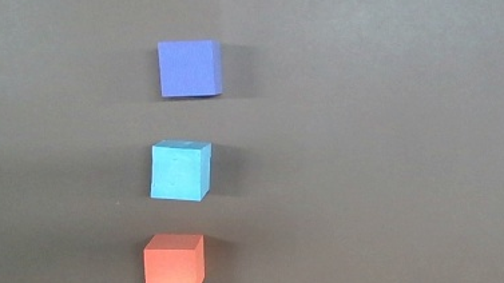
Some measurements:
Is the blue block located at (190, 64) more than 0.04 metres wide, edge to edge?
yep
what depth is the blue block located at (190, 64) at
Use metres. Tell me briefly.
The blue block located at (190, 64) is at a depth of 0.571 metres.
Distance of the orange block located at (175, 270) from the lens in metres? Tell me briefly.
The orange block located at (175, 270) lies at roughly 0.622 metres from the camera.
